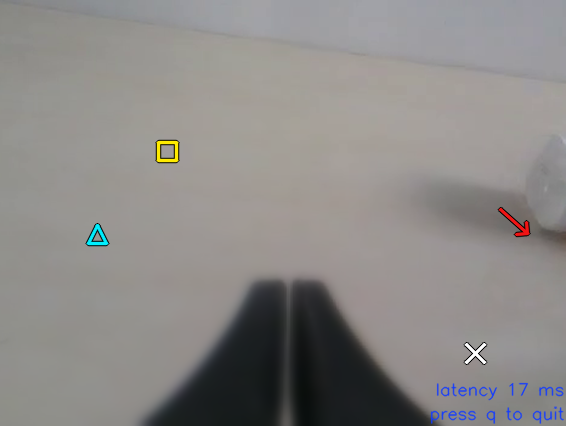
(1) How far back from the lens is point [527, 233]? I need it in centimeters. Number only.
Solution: 45.5
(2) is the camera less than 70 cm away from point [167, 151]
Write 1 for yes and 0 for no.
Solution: 1
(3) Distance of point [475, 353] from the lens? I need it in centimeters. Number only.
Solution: 35.7
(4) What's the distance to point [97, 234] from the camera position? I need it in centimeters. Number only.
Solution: 38.6
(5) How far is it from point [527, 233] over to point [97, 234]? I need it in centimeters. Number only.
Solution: 31.1
